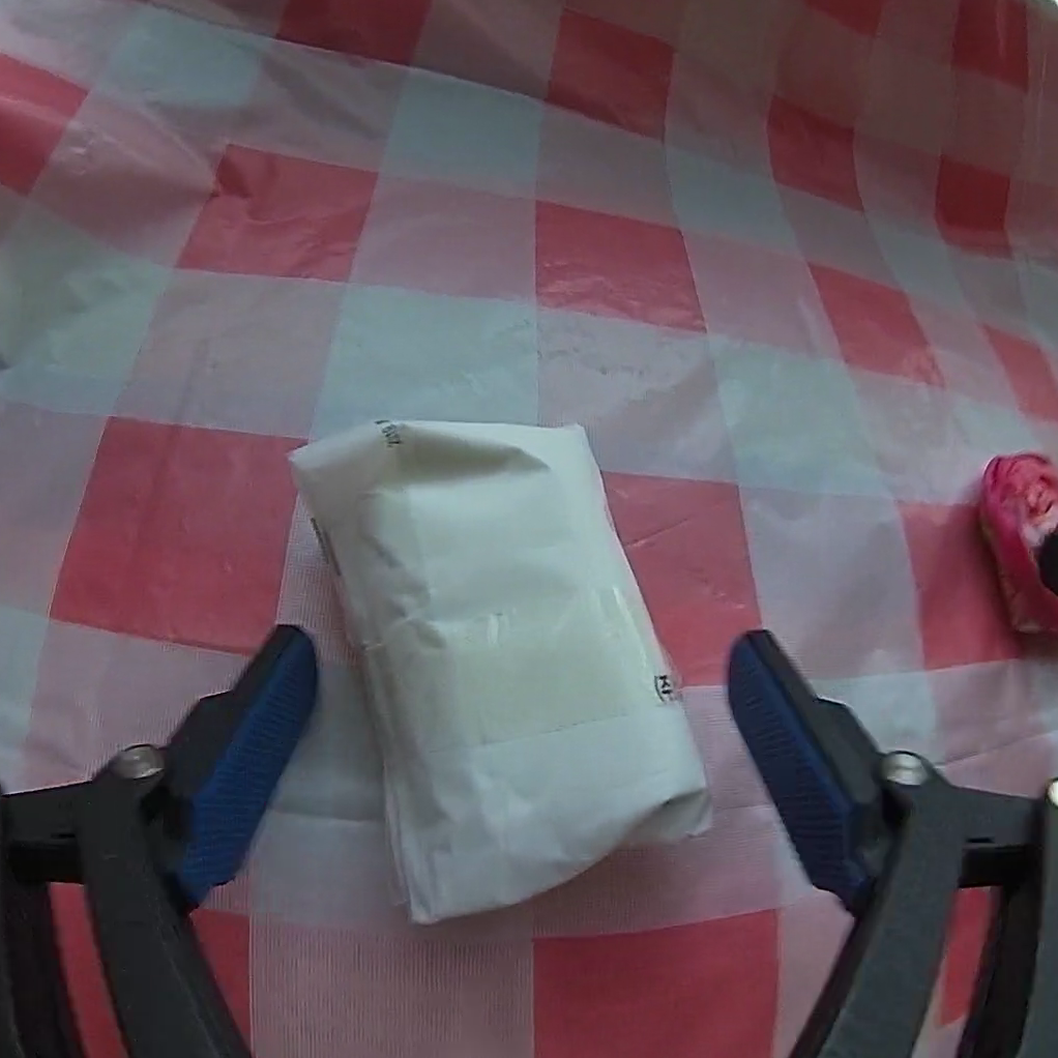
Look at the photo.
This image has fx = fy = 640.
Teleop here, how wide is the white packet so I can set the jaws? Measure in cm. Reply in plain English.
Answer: About 4.9 centimetres, judging by the image.
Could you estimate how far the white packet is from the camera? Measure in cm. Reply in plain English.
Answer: About 9.2 centimetres.
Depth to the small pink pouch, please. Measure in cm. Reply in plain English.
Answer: The depth is 16.1 centimetres.
